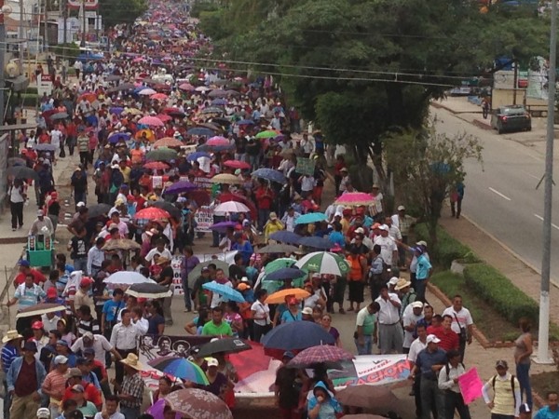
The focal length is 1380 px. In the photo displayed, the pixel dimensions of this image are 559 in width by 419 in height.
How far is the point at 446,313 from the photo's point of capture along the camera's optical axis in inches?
711

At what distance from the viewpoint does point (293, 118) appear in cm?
5497

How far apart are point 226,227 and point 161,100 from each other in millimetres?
34877

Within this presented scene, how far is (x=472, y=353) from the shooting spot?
2117cm

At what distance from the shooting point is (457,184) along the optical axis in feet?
97.3

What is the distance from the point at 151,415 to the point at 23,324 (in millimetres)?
5296

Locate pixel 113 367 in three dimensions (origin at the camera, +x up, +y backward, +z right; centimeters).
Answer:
(-218, -1914, -230)

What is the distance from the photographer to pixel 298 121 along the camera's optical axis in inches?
2168

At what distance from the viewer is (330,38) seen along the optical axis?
1358 inches

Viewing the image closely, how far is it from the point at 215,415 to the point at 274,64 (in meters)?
25.7

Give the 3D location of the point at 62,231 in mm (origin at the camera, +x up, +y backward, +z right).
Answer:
(-493, -31156, -4875)

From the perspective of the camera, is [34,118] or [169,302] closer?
[169,302]

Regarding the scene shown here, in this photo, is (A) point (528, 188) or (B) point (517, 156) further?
(B) point (517, 156)

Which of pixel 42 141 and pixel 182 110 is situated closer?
pixel 42 141

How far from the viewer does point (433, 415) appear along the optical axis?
16703 millimetres

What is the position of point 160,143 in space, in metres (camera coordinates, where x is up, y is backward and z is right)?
(1.80, -37.94, -3.26)

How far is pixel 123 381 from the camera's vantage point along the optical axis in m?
16.2

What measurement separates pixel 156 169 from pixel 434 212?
7850 millimetres

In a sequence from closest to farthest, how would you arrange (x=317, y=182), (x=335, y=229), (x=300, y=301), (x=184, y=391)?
(x=184, y=391)
(x=300, y=301)
(x=335, y=229)
(x=317, y=182)

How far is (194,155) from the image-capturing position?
35906mm

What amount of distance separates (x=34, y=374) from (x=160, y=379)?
1671 millimetres

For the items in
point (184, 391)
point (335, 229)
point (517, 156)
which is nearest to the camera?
point (184, 391)

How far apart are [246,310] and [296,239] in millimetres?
4531
